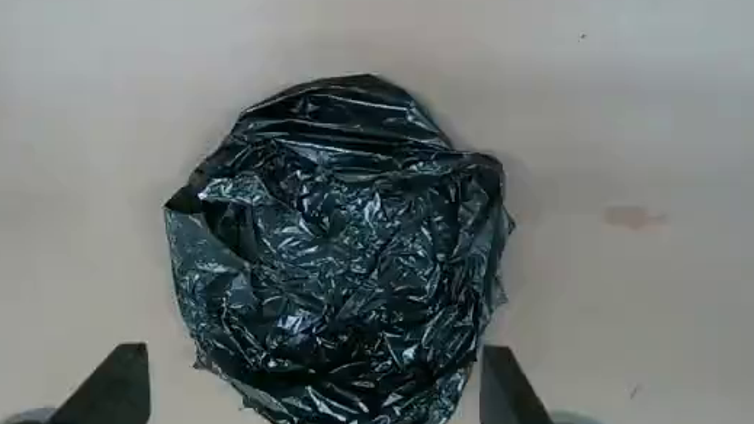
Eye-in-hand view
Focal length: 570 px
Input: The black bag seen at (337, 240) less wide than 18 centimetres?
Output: No
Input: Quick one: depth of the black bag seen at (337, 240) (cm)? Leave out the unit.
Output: 56.5
